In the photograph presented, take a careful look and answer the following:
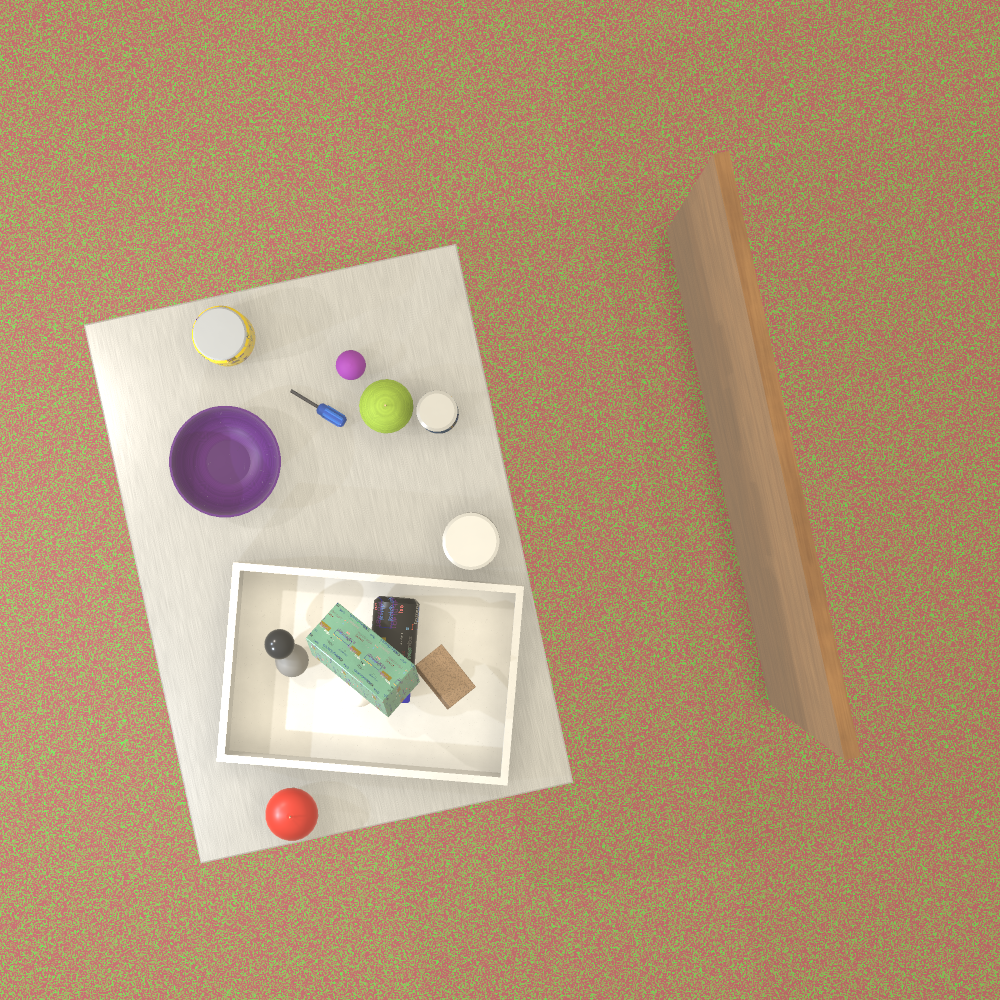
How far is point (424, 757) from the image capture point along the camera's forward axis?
14.451 feet

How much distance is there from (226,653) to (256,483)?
9.16 inches

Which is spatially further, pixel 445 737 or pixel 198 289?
pixel 198 289

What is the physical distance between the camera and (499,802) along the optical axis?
5.150 m

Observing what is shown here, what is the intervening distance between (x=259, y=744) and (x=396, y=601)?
0.889 feet

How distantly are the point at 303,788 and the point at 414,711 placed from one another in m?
0.179

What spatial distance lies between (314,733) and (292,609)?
6.56 inches

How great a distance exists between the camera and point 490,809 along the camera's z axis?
5.150 meters

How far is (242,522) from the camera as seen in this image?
4.408 m

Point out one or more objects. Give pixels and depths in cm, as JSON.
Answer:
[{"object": "can", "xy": [470, 541], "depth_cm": 429.8}, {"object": "ball", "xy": [293, 662], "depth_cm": 436.1}]

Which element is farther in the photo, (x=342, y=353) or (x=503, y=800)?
(x=503, y=800)

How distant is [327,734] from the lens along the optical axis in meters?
4.405

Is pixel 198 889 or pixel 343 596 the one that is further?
pixel 198 889

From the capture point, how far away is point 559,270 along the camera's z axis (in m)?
5.150

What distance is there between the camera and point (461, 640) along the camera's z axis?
14.451 ft

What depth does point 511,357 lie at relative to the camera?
515.0cm

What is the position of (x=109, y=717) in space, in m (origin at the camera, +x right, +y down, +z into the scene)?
(-0.604, 0.336, 5.150)

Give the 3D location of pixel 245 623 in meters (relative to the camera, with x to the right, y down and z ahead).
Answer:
(-0.337, 0.163, 4.405)
